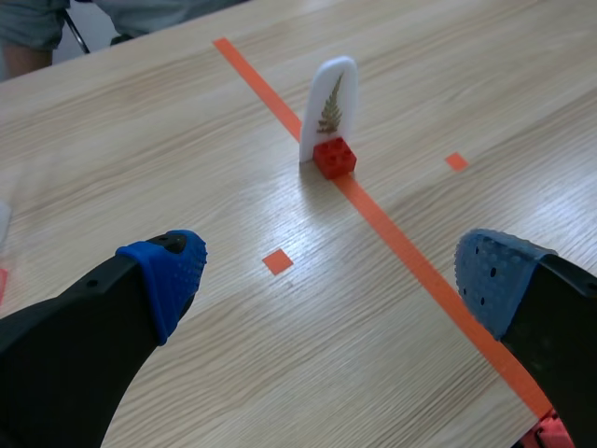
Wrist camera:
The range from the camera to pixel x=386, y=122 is 41.0 centimetres.
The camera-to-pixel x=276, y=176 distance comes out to 37.2 centimetres.
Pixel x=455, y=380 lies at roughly 27.5 centimetres from the camera.
